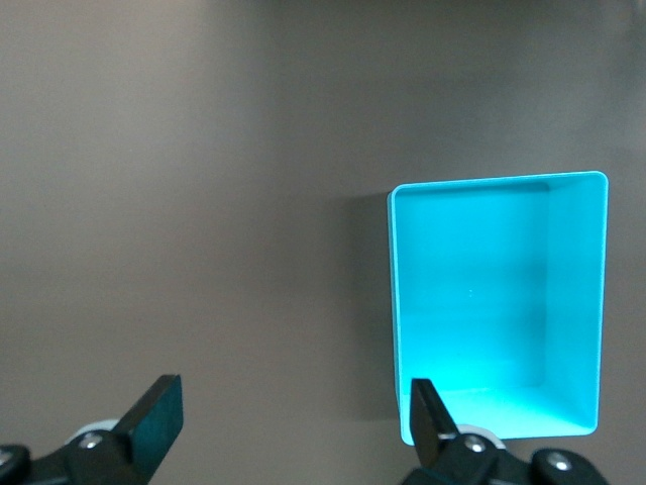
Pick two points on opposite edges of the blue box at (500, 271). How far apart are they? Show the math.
Real span ~ 33.3 cm
Edges: (497, 178), (507, 438)
Span in pixels = sqrt((507 - 497)**2 + (438 - 178)**2) = 260 px
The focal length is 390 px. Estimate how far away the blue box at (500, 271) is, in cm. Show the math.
Depth = focal length * real span / span in pixels = 390 * 33.3 / 260 = 49.9 cm
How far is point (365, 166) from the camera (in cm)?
52.9
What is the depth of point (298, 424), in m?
0.589
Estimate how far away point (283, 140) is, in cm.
52.5
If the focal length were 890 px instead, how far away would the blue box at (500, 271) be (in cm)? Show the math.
Depth = focal length * real span / span in pixels = 890 * 33.3 / 260 = 114.0 cm
